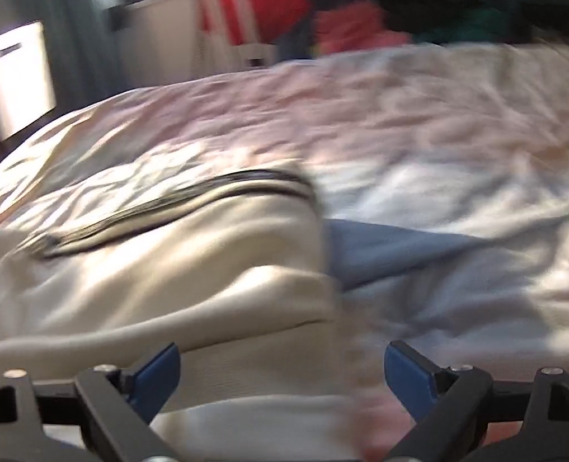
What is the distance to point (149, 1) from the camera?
5.188 feet

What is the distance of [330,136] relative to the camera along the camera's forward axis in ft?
1.46

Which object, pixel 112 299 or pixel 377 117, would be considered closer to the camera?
pixel 112 299

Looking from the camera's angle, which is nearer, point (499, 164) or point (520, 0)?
point (499, 164)

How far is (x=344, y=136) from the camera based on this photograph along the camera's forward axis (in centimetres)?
43.9

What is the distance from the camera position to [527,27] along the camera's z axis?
1.06 meters

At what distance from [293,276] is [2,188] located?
1.743ft

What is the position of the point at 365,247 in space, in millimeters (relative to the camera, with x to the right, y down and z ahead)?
(53, 11, 269)

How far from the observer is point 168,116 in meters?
0.59

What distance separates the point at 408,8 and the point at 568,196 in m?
1.21

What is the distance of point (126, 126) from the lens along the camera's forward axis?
0.57 meters

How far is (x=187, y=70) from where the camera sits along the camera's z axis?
5.741 feet

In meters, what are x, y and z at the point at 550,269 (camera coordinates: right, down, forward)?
(0.164, 0.022, 0.219)

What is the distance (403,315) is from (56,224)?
36.0 cm

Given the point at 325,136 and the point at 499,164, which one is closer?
the point at 499,164

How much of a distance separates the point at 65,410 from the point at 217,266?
0.14 m

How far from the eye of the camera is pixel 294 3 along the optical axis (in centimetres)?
122.9
